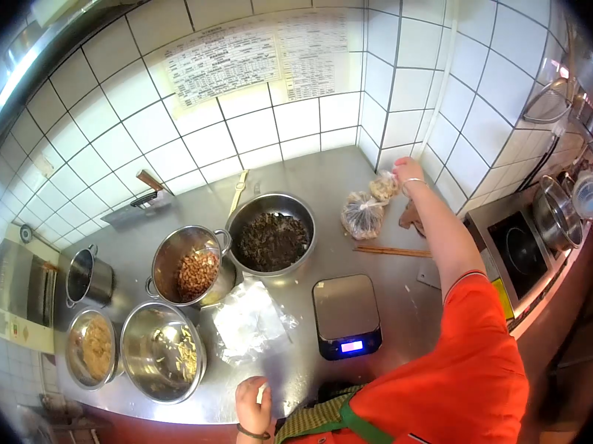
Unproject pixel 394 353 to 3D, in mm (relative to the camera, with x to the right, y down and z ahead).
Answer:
(247, 327, 462)

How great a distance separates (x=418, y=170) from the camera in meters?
0.45

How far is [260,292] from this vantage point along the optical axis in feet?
1.80

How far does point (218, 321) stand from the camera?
0.52 metres

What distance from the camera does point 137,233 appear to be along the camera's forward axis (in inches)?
30.70

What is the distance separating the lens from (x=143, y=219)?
80.3cm

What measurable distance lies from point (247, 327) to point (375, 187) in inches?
20.78

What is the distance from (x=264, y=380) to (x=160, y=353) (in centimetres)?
37.7

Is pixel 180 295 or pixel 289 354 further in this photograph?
pixel 180 295

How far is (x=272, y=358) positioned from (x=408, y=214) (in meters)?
0.56

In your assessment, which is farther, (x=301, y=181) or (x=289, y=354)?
(x=301, y=181)

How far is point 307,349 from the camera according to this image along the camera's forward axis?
489mm

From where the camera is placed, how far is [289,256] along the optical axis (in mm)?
615

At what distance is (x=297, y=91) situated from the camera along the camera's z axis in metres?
0.60

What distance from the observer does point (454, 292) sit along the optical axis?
0.25 metres

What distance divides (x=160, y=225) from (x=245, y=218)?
1.410 ft

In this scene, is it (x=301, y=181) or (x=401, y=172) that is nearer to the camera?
(x=401, y=172)

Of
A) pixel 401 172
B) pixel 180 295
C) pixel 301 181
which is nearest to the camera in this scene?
pixel 401 172

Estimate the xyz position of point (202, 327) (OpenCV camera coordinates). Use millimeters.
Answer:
(-252, 281, 524)

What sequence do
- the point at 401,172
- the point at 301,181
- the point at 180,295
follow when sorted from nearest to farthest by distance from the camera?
the point at 401,172
the point at 180,295
the point at 301,181

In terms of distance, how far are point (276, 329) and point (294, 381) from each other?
146mm

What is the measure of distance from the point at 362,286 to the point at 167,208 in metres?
0.78

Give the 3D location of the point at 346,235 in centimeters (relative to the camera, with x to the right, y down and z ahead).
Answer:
(14.3, 3.8, 64.4)
